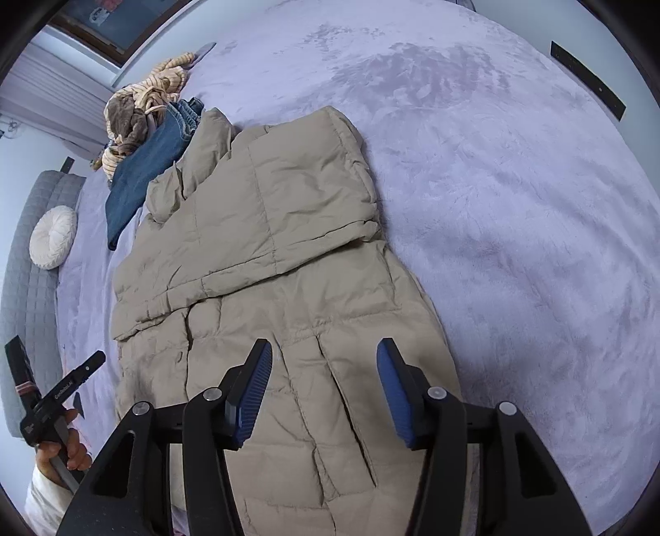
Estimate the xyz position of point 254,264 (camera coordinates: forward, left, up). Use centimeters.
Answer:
(23.3, 6.3, 1.6)

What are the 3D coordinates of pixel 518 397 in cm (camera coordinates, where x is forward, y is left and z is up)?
(14.0, -15.7, -9.3)

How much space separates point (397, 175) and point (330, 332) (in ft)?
0.550

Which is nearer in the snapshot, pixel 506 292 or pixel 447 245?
pixel 506 292

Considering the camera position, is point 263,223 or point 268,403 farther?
point 263,223

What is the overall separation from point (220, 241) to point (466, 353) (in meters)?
0.258

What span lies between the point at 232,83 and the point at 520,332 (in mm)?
742

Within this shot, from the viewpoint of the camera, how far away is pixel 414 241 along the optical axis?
21.2 cm

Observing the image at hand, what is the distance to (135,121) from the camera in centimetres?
51.4

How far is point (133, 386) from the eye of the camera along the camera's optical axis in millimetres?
311

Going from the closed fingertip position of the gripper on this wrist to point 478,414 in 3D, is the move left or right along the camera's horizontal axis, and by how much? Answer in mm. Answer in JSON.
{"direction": "right", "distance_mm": 52}

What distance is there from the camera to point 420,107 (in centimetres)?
23.8

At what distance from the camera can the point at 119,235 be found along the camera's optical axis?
524 millimetres

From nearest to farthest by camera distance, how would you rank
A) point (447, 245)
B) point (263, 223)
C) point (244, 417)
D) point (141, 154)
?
point (244, 417)
point (447, 245)
point (263, 223)
point (141, 154)

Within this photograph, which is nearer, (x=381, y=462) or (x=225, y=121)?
(x=381, y=462)

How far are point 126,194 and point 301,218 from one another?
64.7cm

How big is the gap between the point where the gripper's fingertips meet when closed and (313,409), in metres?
0.089

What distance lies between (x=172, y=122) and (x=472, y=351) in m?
0.753

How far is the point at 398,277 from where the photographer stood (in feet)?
0.644

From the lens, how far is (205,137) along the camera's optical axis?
11.69 inches

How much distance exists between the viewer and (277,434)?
189mm

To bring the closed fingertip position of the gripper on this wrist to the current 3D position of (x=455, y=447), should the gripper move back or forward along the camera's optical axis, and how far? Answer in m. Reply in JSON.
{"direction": "back", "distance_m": 0.080}

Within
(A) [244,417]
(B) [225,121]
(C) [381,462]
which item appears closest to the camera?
(A) [244,417]

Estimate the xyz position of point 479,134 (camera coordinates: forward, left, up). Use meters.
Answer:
(0.195, -0.165, 0.154)

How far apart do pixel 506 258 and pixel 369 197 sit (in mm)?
131

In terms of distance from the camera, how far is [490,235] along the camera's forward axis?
0.586 feet

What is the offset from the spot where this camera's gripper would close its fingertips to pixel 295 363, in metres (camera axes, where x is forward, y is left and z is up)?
(0.079, 0.024, -0.034)
